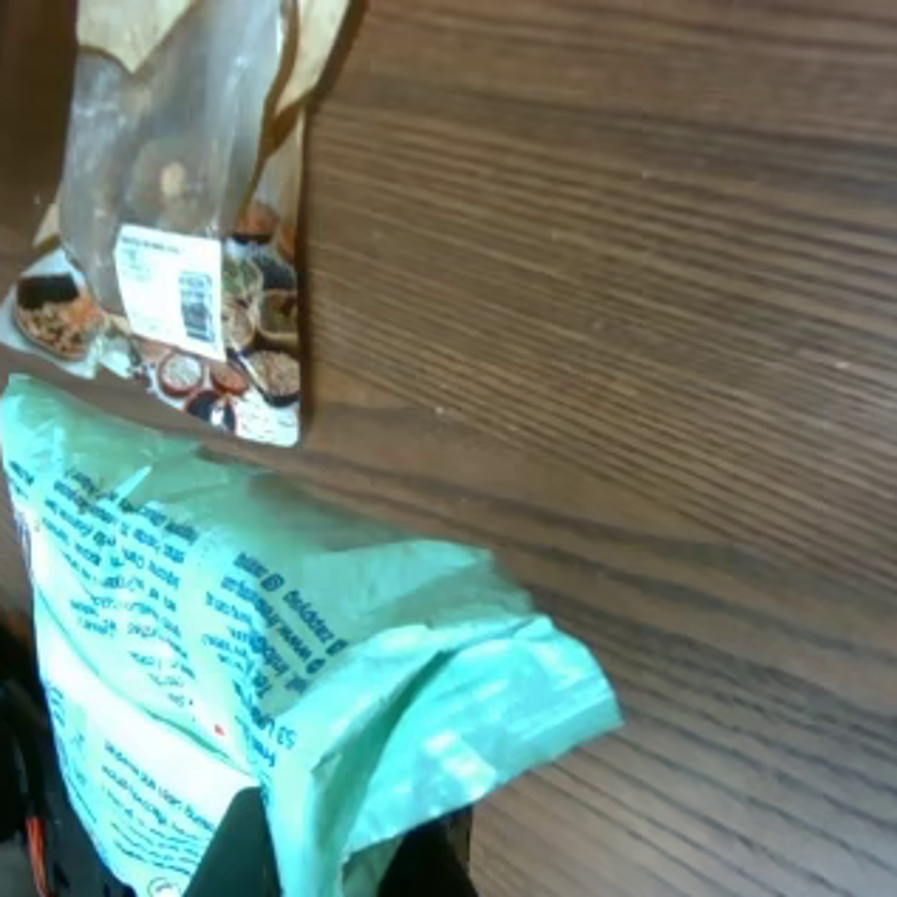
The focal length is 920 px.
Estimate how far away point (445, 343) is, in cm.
26.8
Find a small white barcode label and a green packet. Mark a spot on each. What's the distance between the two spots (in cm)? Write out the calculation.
Small white barcode label: at (165, 264), depth: about 30.3 cm
Green packet: at (304, 652), depth: about 8.2 cm
Offset across the image: about 11.0 cm
Depth offset = 30.3 - 8.2 = 22.1 cm
Straight-line distance = sqrt(offset across the image^2 + depth offset^2) = sqrt(11.0^2 + 22.1^2) = 24.7 cm
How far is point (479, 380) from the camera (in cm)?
26.0
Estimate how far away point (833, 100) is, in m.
0.19
